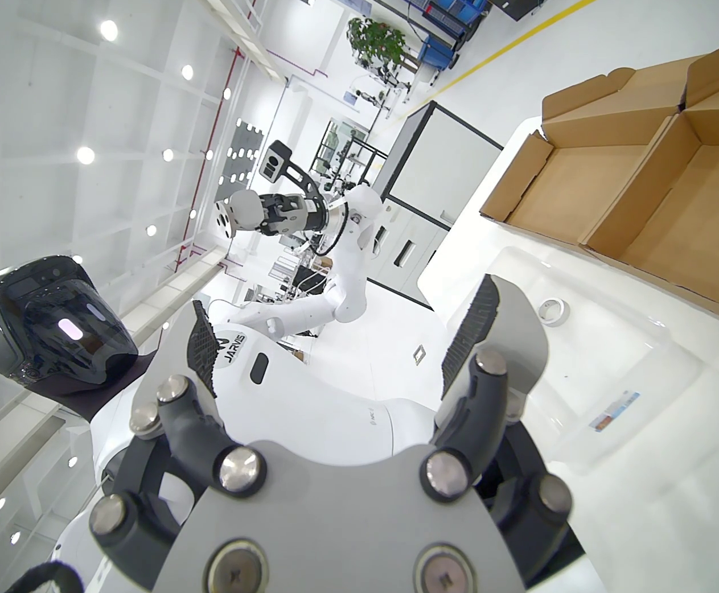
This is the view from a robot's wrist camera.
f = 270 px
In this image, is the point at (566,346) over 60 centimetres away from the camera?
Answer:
no
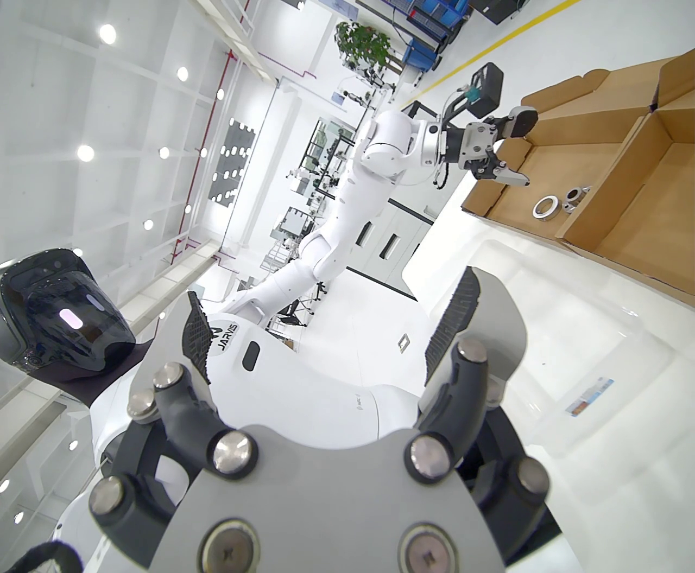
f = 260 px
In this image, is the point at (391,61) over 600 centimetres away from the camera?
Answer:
no
